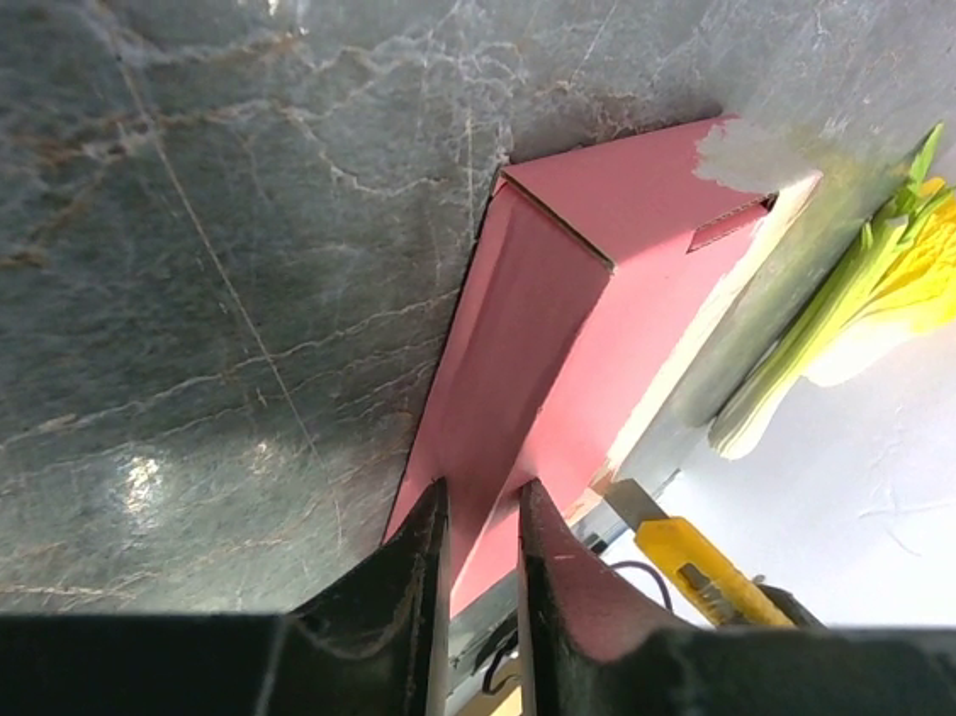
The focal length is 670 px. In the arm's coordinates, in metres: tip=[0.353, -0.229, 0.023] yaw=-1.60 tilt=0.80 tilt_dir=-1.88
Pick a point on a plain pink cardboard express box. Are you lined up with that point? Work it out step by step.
Plain pink cardboard express box: pixel (605, 241)
Where the gripper would land, going straight down: (482, 495)
Error right in the image ≈ 0.022 m
Error up in the image ≈ 0.068 m
Image right, in the arm's axes = (cos(yaw), sin(yaw)) = (cos(-1.60), sin(-1.60)) = (-0.029, -1.000)
Image up, in the arm's axes = (-sin(yaw), cos(yaw)) = (1.000, -0.029)
Move = error right * image right + error up * image up = 0.022 * (-0.029, -1.000) + 0.068 * (1.000, -0.029) = (0.067, -0.024) m
Goal = tip + move = (0.353, -0.229) + (0.067, -0.024) = (0.420, -0.253) m
Length of the move = sqrt(0.067^2 + (-0.024)^2) = 0.071 m
Lined up (within 0.02 m)? 0.071 >= 0.02, so no
